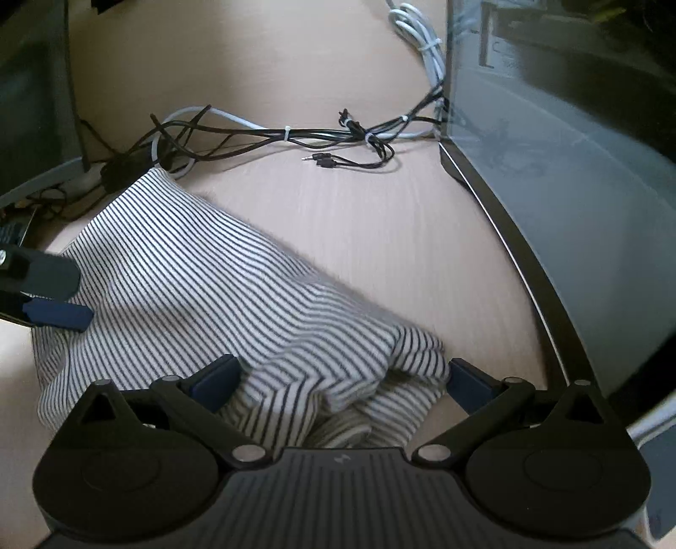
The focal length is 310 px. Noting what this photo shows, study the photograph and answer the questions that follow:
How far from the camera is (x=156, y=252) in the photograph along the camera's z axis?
0.199 metres

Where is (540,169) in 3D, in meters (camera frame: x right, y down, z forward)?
(0.114, -0.071, 0.148)

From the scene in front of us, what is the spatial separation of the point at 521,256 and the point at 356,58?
329 millimetres

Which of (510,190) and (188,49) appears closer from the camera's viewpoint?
(510,190)

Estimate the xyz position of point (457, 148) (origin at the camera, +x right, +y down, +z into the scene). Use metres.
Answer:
(0.117, -0.148, 0.288)

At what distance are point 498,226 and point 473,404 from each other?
0.155m

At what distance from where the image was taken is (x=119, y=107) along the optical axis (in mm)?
337

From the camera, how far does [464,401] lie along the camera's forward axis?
0.367 feet

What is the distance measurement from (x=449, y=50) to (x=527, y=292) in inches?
10.39

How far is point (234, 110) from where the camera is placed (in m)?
0.373

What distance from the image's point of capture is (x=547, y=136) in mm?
135

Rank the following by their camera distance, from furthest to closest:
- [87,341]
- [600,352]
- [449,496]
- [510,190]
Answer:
[510,190], [87,341], [600,352], [449,496]

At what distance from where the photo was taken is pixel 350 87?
355 mm

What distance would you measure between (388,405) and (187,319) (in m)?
0.114

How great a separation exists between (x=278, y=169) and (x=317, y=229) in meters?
0.140

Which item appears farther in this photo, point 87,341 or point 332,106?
point 332,106

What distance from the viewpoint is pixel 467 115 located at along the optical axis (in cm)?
25.4

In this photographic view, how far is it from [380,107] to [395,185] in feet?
0.504

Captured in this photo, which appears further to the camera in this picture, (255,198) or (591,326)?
(255,198)

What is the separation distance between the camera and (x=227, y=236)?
0.638 feet

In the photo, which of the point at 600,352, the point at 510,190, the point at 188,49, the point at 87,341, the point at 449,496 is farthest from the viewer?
the point at 188,49

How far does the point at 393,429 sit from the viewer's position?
0.415 feet

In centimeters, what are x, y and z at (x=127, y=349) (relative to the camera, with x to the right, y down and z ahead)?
(-12.1, 3.2, 14.5)
